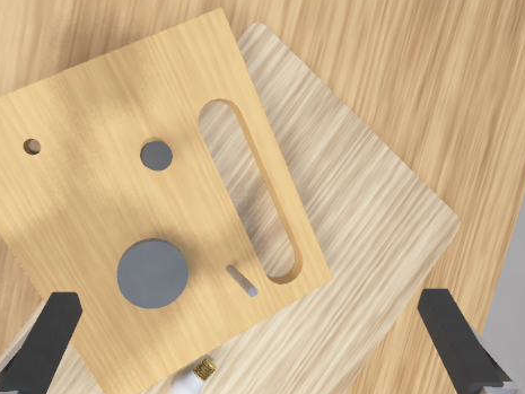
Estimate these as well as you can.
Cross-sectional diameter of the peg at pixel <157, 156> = 17 mm
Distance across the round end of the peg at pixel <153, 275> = 43 mm
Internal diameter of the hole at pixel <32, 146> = 9 mm
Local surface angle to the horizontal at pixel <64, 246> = 0 degrees
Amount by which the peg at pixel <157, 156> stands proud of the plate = 20 mm
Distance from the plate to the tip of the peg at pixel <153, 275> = 9 mm
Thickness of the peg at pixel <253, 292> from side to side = 6 mm
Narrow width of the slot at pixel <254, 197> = 30 mm
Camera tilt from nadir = 20 degrees
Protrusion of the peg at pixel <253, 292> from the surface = 50 mm
